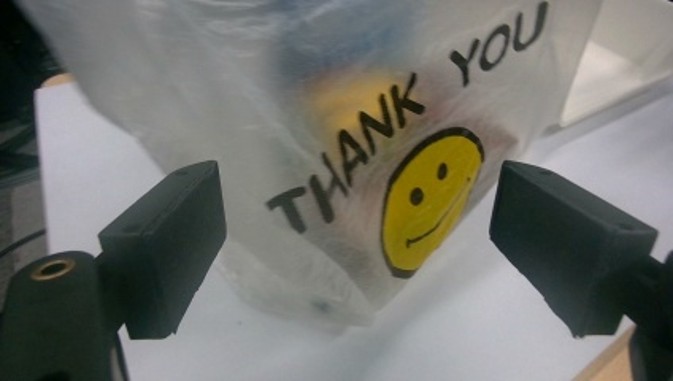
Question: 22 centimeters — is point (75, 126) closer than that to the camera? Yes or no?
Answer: No

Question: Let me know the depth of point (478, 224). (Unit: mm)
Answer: 307 millimeters

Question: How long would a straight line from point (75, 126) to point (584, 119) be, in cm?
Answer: 57.4 centimeters

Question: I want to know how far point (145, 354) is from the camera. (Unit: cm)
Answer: 22.4 centimeters

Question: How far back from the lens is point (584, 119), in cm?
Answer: 41.2 centimeters

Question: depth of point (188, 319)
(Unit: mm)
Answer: 241 millimeters

